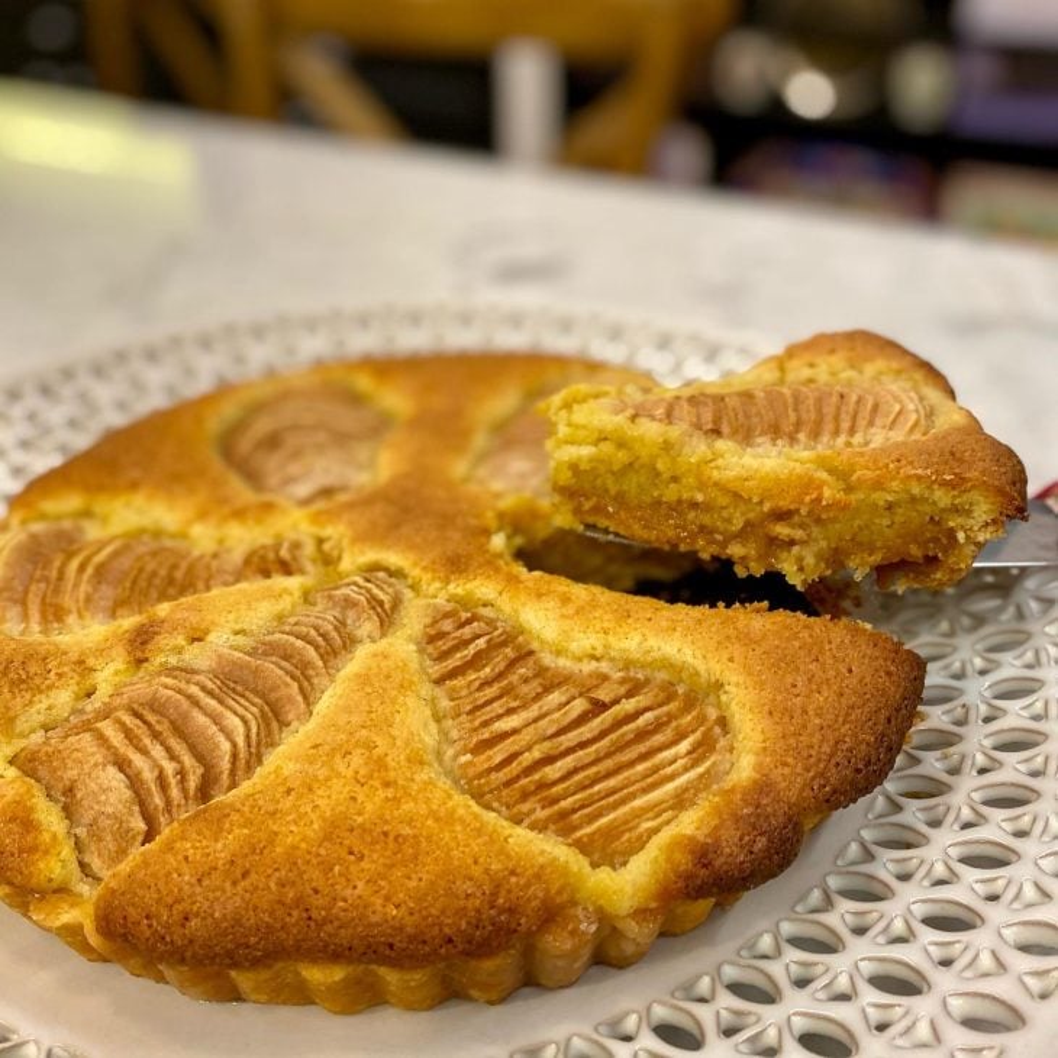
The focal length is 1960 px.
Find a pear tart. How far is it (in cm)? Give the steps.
Position in the image: (792, 467)
Edges: (552, 450), (1022, 480)
Apparent size = sqrt((1022 - 552)**2 + (480 - 450)**2) = 471 px
Physical size ~ 11.0 cm
Depth = focal length * physical size / apparent size = 1960 * 11.0 / 471 = 45.8 cm
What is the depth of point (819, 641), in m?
0.439
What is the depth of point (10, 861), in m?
0.404
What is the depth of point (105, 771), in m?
0.415
